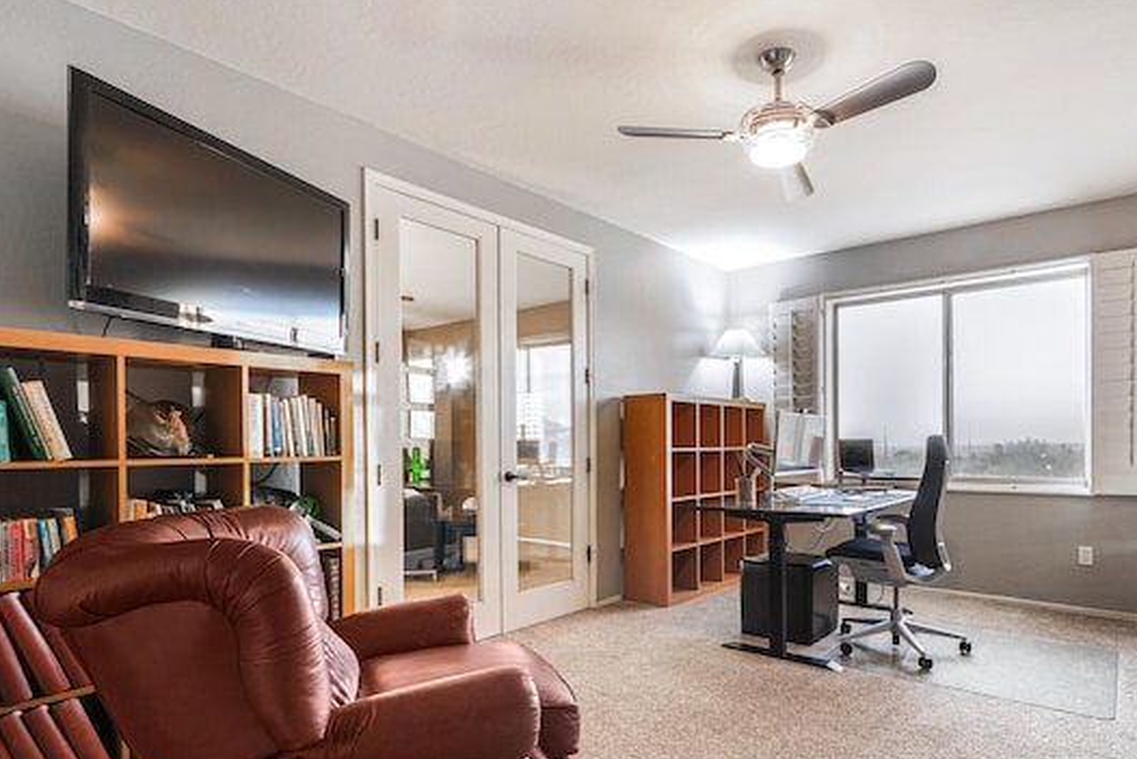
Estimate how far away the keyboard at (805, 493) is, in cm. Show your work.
Opposite edges: (774, 496), (831, 491)
Real size ≈ 36.4 cm
Size in pixels = √((831 − 774)² + (496 − 491)²) = 57 px
Focal length ≈ 650 px
Depth = focal length × real size ÷ size in pixels = 650 × 36.4 ÷ 57 = 415.1 cm
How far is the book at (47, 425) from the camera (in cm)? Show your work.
Opposite edges: (30, 379), (63, 461)
Real size ≈ 25.9 cm
Size in pixels = √((63 − 30)² + (461 − 379)²) = 88 px
Depth = focal length × real size ÷ size in pixels = 650 × 25.9 ÷ 88 = 191.3 cm
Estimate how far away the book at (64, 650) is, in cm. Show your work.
Opposite edges: (44, 621), (79, 688)
Real size ≈ 22.2 cm
Size in pixels = √((79 − 44)² + (688 − 621)²) = 76 px
Depth = focal length × real size ÷ size in pixels = 650 × 22.2 ÷ 76 = 189.9 cm
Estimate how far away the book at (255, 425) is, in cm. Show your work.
Opposite edges: (255, 393), (255, 457)
Real size ≈ 23.9 cm
Size in pixels = 457 − 393 = 64 px
Depth = focal length × real size ÷ size in pixels = 650 × 23.9 ÷ 64 = 242.7 cm
